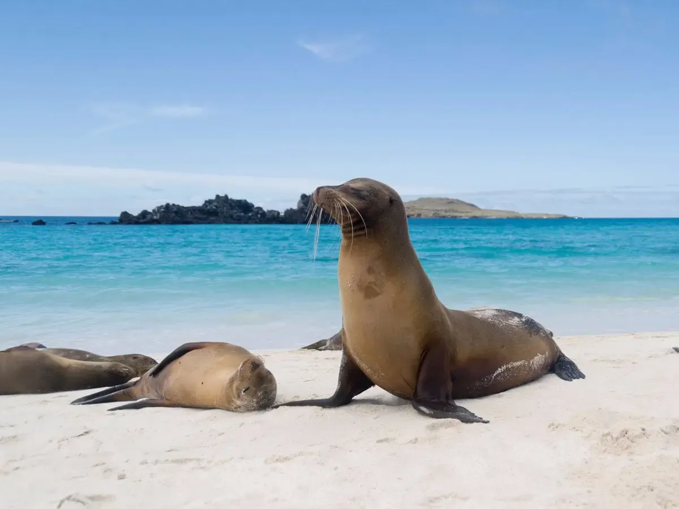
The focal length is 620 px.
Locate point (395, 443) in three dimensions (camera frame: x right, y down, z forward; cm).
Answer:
(28, 96, 317)

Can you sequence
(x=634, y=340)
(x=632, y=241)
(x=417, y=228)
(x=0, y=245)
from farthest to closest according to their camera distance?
1. (x=417, y=228)
2. (x=632, y=241)
3. (x=0, y=245)
4. (x=634, y=340)

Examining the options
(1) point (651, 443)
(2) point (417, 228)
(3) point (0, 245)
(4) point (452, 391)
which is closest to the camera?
(1) point (651, 443)

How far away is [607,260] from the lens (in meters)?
21.7

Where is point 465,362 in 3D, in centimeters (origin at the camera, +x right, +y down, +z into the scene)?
(81, 69, 397)

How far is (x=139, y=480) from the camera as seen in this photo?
281 centimetres

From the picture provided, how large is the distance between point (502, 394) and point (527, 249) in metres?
24.9

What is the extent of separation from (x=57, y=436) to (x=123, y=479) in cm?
91

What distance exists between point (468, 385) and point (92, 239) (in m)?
33.5

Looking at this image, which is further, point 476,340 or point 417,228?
point 417,228

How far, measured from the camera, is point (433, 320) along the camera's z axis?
3.74 m

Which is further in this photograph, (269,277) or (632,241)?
(632,241)

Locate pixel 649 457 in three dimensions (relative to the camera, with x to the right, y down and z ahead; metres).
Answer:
(1.40, 0.91, 2.79)

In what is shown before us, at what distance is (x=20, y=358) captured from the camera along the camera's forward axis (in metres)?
4.98

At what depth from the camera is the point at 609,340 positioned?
6.96 metres

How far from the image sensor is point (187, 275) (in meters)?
16.1

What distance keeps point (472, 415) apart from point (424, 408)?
10.6 inches

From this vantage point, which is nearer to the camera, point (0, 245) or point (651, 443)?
point (651, 443)

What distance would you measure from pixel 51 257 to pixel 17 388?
18112mm

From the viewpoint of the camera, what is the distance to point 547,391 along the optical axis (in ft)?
13.6

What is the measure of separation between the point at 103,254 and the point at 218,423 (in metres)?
21.0

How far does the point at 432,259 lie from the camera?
2178cm

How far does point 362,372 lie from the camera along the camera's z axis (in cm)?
396
